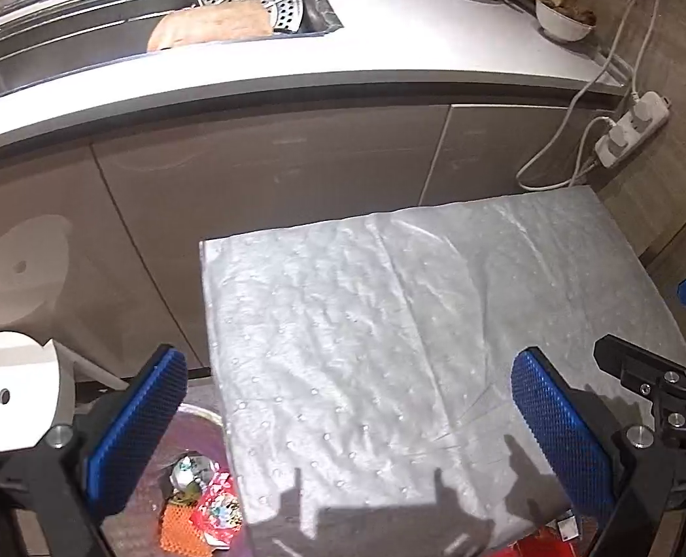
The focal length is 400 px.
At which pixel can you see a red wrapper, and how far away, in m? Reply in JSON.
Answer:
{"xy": [221, 504], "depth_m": 0.574}

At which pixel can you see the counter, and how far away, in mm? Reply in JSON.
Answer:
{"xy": [421, 40], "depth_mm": 457}

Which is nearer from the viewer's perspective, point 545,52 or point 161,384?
point 161,384

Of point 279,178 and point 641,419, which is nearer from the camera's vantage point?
point 641,419

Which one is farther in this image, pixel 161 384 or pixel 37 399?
pixel 37 399

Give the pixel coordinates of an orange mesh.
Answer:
(186, 534)

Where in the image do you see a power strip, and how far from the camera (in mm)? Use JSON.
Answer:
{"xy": [634, 129], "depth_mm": 485}

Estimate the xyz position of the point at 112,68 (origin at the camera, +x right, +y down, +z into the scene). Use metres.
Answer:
(-0.274, -0.240, 0.369)

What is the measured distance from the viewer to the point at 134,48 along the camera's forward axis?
2.168 feet

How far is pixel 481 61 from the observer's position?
1.451ft

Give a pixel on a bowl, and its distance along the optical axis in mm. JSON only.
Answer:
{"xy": [562, 22], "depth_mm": 486}

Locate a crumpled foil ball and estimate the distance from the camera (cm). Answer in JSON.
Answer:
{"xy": [189, 472], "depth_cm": 61.4}

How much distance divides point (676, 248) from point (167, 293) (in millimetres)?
837

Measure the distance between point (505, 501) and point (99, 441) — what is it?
358 millimetres

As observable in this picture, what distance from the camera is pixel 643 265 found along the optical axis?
0.509 m

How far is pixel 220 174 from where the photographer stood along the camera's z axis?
0.474 metres

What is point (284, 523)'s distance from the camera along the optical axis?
292 millimetres

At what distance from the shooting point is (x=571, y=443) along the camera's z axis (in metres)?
0.081

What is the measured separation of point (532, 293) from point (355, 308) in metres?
0.212

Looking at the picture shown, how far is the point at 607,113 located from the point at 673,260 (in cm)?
27.2

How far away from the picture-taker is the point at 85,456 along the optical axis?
6.7 cm

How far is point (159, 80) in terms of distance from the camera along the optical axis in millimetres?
358

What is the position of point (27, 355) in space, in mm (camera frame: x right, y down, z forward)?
(-608, 164, 594)
